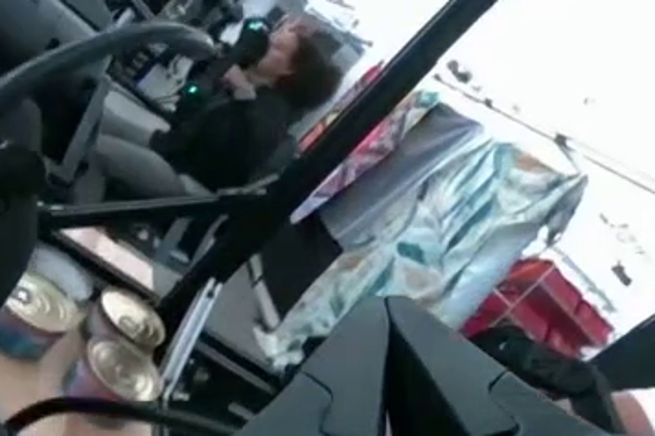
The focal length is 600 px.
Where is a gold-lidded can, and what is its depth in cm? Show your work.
Position in the image: (39, 315)
Opposite edges: (13, 357), (57, 288)
Size in the image = sqrt((57 - 13)^2 + (357 - 288)^2) = 82 px
True size ≈ 8.0 cm
Depth = focal length * true size / size in the image = 600 * 8.0 / 82 = 58.5 cm
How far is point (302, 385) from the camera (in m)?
0.07
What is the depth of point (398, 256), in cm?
321.1
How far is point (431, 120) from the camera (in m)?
3.81
